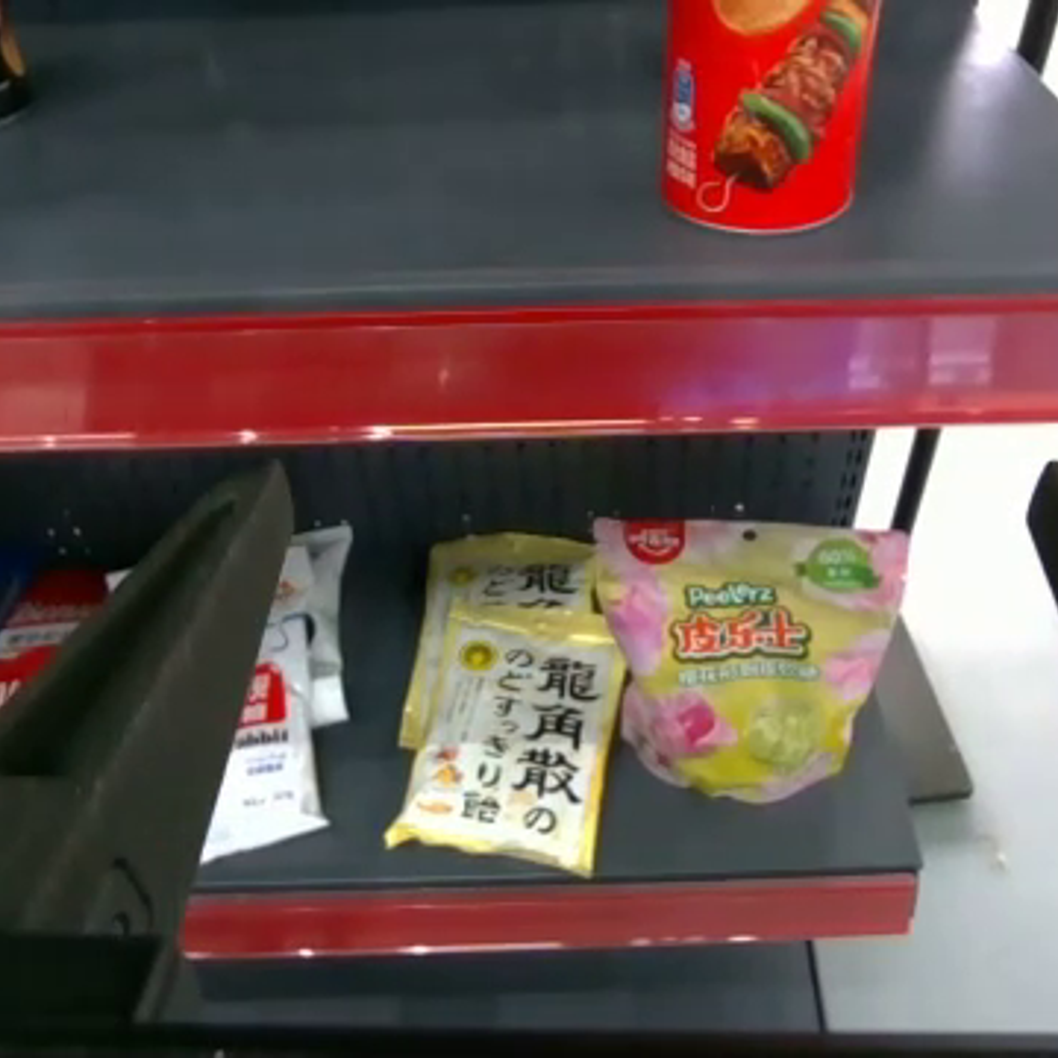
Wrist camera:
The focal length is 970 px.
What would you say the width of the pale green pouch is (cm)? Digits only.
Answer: 15.3
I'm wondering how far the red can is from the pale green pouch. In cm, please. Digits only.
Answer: 36.2
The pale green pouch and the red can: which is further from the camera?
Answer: pale green pouch
